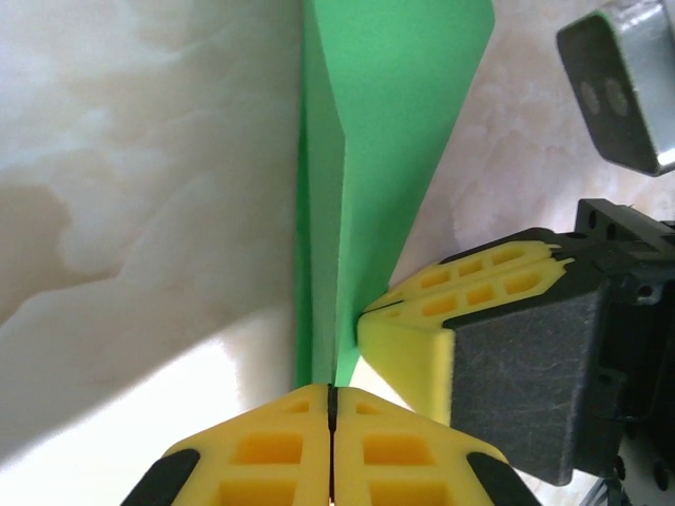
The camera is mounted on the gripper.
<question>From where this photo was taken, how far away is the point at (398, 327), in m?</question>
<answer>0.118 m</answer>
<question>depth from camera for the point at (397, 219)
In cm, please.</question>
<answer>14.3 cm</answer>
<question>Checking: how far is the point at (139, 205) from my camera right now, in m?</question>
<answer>0.098 m</answer>
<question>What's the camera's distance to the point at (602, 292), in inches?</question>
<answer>3.7 in</answer>
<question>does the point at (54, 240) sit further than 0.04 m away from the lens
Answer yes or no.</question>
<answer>yes</answer>
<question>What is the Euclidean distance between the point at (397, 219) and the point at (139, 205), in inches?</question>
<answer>3.2 in</answer>
